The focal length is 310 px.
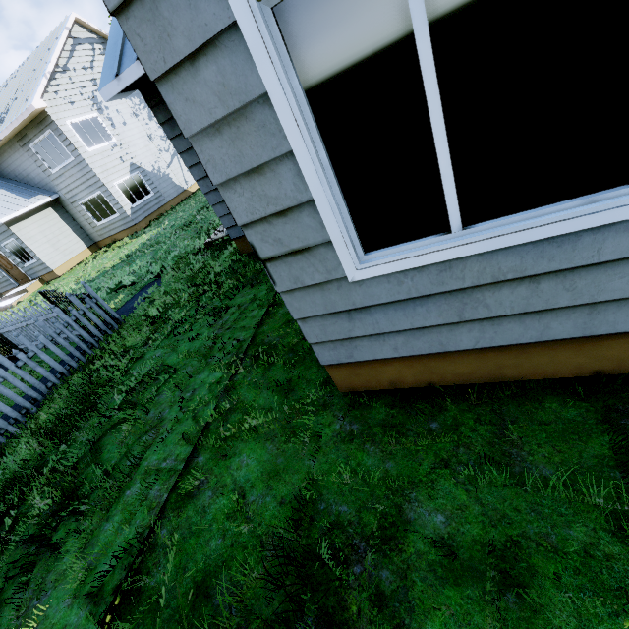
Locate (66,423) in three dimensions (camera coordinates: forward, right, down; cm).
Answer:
(450, -355, 156)

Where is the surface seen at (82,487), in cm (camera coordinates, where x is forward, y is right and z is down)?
(332, -246, 183)

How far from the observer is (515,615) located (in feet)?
4.68

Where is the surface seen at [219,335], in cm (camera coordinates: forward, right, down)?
(459, -138, 31)

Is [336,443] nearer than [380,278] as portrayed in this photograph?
No

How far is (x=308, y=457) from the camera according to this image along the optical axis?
2.47 metres

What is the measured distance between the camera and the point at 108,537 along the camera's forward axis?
2682 mm

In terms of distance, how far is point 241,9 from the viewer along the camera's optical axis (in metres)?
1.21

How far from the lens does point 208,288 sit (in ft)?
20.7

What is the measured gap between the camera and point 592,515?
5.07ft

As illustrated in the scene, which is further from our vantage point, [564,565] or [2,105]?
[2,105]

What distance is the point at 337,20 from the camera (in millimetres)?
1213

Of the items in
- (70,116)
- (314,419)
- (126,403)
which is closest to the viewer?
(314,419)

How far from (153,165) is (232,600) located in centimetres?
2197

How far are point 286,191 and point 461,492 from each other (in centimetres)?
200

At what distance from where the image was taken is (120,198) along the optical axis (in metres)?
16.5

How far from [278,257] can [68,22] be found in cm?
2261

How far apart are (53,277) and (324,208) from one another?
2088cm

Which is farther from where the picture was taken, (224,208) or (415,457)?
(224,208)

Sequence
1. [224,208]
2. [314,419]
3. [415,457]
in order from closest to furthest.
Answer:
[415,457] → [314,419] → [224,208]

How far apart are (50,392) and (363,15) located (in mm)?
6958

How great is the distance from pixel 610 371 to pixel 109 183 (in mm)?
20104

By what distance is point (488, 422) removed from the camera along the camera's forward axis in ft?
6.93
